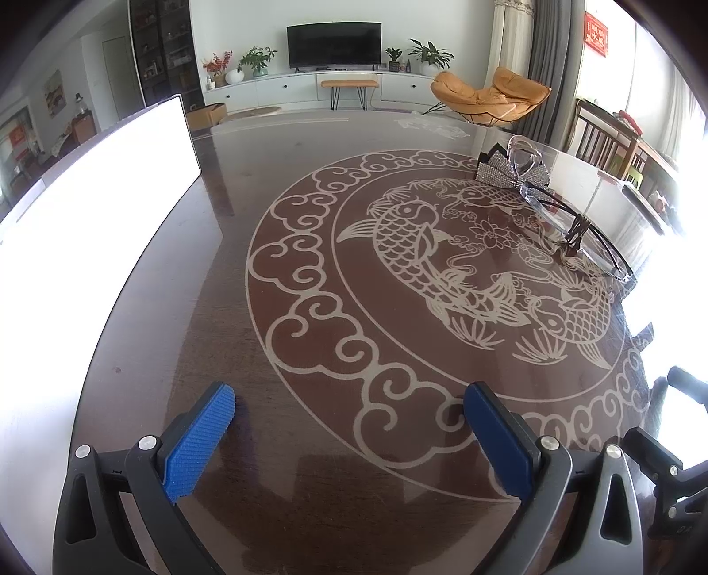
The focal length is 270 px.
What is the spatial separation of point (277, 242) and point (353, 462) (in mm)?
142

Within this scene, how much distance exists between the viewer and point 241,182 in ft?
0.773

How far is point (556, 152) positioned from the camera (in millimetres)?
360

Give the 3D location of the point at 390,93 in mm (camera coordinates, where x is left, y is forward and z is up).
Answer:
(-401, 1921, 1965)

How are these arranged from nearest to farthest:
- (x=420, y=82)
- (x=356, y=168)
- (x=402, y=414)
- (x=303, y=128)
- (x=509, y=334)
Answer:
(x=402, y=414), (x=509, y=334), (x=356, y=168), (x=303, y=128), (x=420, y=82)

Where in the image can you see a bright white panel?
[89, 212]

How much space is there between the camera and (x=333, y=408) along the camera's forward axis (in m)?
0.115

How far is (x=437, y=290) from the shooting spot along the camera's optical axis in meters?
0.152

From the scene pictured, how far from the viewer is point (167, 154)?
7.21 inches

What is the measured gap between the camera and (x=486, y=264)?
0.540 feet

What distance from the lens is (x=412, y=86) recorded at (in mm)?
1839

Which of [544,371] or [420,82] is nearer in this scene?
[544,371]

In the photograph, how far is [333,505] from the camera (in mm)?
89

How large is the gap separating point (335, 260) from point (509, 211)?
0.170 metres

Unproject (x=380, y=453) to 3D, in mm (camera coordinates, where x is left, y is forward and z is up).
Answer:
(-14, 102, -61)

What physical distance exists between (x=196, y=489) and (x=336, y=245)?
16.1 cm

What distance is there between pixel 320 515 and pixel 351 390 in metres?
0.058

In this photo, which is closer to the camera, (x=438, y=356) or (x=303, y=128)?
(x=438, y=356)
